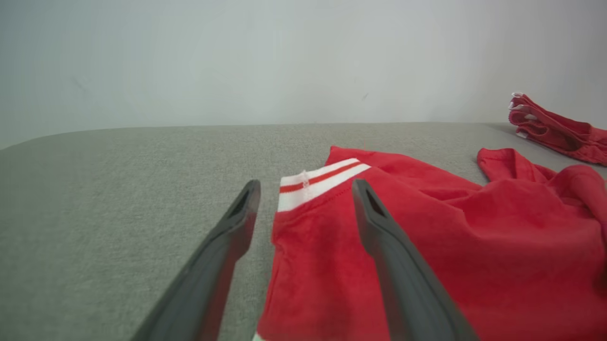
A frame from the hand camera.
Input: So how far away from us is point (431, 60) in this picture, in centimeters? No need to be exact.
Output: 51 centimetres
Input: Tell me which of point (166, 282) and point (166, 109) sits nearer to the lens.
Output: point (166, 282)
Input: Distance of point (355, 69) from the lens, in centimeters? No need to be exact.
Output: 48 centimetres
Input: distance from camera to point (509, 152), in centimeters? No need to be exact.
Output: 27 centimetres
